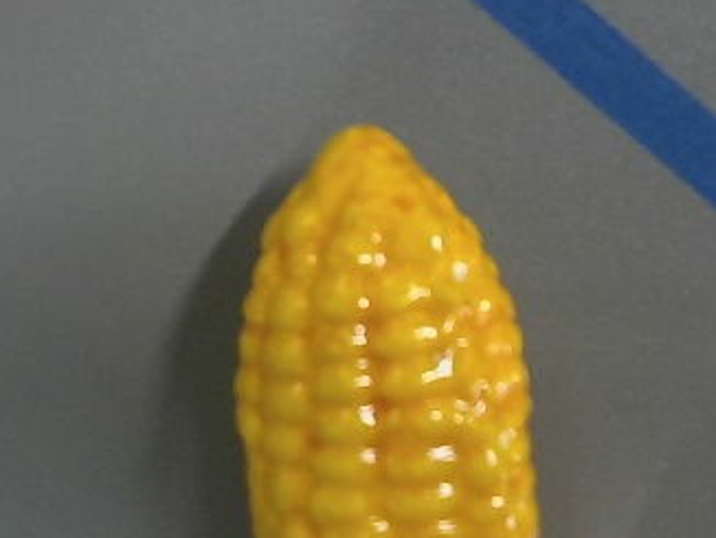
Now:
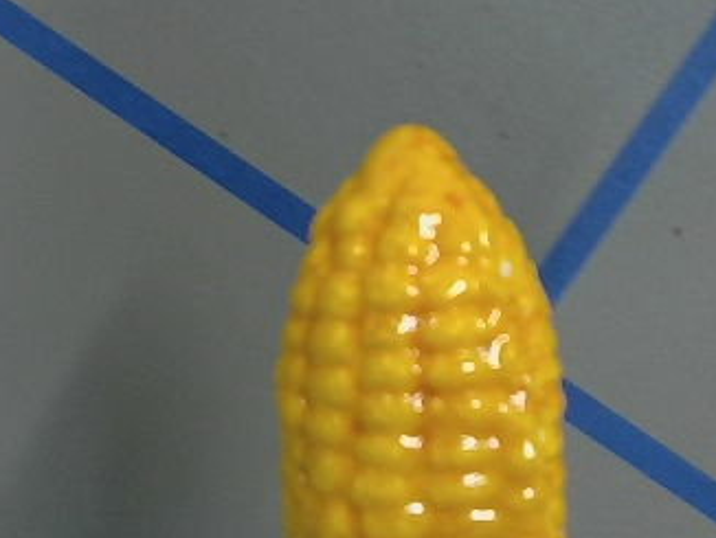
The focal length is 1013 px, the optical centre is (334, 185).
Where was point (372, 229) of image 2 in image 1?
moved
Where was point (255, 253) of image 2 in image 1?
out of view
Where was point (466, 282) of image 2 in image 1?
moved
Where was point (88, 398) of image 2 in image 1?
out of view
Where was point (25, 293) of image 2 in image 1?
out of view
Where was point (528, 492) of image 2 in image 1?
moved
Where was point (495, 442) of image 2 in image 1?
moved
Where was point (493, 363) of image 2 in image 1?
moved
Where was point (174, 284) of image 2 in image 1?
out of view
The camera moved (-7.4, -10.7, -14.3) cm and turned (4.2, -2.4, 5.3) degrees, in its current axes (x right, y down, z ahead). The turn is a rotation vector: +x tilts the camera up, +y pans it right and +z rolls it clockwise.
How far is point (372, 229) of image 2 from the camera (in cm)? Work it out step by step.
Match in image 1: it moved, so can't triangulate
Depth ≈ 14.1 cm
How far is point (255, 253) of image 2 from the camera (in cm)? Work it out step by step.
Match in image 1: out of view, so can't triangulate
Depth ≈ 29.0 cm
